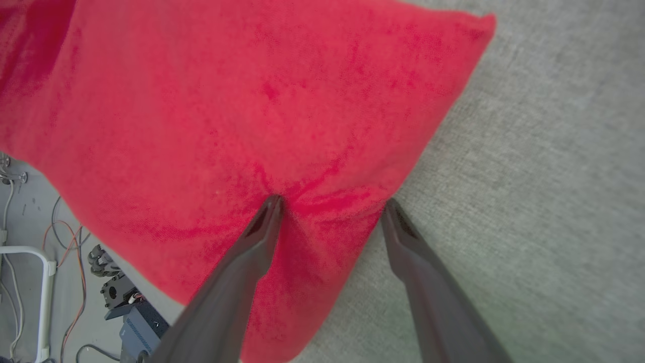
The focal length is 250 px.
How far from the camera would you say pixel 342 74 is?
0.099 m

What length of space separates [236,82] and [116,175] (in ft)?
0.353

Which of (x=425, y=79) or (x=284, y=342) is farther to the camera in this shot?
(x=284, y=342)

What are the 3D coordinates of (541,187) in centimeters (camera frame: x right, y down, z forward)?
(7.2, 0.2, 7.8)

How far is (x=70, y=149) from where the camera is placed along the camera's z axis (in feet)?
0.570

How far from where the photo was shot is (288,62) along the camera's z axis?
108mm

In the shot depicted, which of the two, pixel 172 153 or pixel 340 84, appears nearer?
pixel 340 84

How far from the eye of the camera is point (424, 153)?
9.1cm

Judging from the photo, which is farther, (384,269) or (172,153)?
(172,153)

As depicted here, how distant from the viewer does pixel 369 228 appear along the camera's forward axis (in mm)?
102

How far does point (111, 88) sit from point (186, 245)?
0.114 m

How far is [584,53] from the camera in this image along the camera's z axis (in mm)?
72

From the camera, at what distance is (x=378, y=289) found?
4.00 inches

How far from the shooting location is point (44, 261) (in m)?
1.017

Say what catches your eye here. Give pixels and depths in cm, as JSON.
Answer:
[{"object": "grey table", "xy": [529, 201], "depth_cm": 8.0}]

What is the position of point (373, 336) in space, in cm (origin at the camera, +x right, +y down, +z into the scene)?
(2.3, 6.6, 10.4)

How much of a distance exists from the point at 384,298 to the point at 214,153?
105 millimetres

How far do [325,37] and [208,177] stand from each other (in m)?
0.087
